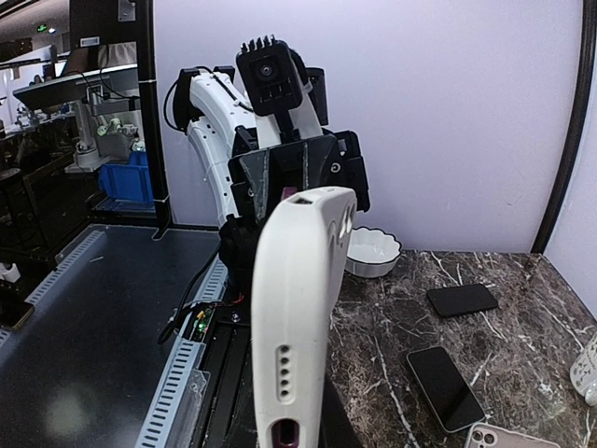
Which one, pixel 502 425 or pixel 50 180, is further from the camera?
pixel 50 180

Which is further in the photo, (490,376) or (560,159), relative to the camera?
(560,159)

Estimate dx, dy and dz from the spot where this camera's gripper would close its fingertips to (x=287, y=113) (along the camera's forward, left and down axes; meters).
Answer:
(0.126, 0.002, -0.131)

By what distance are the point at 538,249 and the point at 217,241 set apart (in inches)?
33.80

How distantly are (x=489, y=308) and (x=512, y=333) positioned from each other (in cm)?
7.1

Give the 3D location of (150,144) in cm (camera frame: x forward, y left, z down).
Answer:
(66.0, 31.4, -18.2)

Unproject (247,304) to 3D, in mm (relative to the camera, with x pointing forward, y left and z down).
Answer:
(527, 71, 135)

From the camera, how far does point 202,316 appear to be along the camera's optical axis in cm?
50.5

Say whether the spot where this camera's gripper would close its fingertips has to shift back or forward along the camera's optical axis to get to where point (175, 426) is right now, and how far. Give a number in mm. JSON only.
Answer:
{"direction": "back", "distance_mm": 29}

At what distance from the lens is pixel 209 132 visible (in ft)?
1.668

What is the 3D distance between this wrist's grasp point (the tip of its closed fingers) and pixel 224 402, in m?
0.340

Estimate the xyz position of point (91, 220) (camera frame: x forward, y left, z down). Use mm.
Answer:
(789, 561, -12)

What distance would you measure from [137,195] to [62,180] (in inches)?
130.99

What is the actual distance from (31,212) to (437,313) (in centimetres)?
314.9

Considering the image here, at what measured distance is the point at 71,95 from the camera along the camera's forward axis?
0.691m

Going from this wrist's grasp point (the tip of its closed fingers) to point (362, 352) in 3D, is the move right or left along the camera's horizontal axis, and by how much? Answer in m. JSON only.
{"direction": "right", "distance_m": 0.110}

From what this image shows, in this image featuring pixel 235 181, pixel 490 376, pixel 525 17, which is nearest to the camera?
pixel 235 181

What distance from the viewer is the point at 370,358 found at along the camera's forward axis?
0.437 m

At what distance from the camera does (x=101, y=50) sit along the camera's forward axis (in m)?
0.646

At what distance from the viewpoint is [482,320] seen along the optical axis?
1.607ft

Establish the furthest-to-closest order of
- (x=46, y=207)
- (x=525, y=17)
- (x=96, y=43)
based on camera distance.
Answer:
(x=46, y=207)
(x=96, y=43)
(x=525, y=17)

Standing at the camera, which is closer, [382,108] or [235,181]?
[235,181]

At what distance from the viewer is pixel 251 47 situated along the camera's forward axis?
183 millimetres

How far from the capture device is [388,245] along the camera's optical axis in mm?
658

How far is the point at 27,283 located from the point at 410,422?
77.9cm

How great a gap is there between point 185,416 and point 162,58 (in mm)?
689

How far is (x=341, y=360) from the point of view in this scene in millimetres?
436
